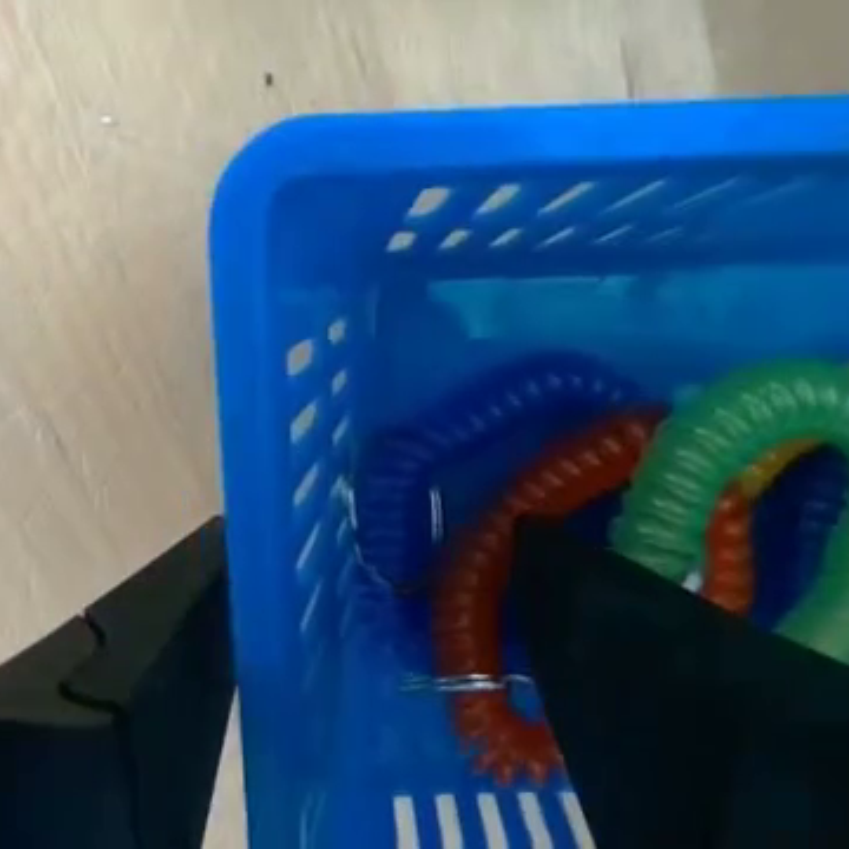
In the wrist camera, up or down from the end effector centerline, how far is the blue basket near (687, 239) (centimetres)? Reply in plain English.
Moving 4.3 centimetres up aligns it.
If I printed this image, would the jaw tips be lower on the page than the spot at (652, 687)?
No.
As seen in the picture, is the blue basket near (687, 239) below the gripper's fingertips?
No.
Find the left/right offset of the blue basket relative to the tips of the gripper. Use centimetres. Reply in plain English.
Probably 3.9 centimetres to the right.
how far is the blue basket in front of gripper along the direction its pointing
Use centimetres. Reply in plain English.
The blue basket is 0.8 centimetres ahead.
